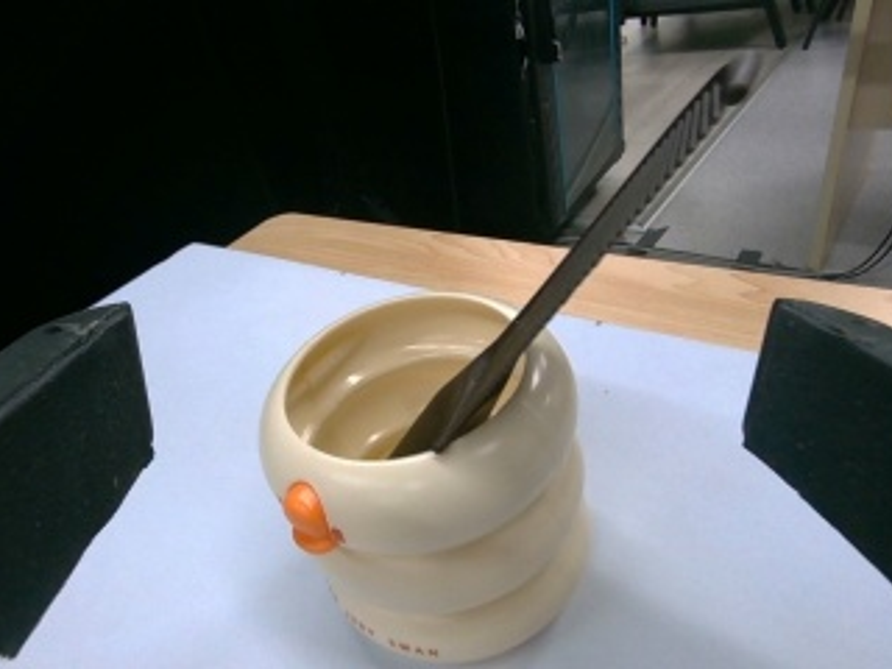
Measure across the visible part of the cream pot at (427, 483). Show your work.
Actual span ≈ 9.9 cm
Edges: (278, 494), (583, 464)
Span in pixels = √((583 − 278)² + (494 − 464)²) = 306 px
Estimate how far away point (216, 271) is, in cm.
51.3
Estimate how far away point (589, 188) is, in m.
1.81
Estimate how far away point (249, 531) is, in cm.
28.2
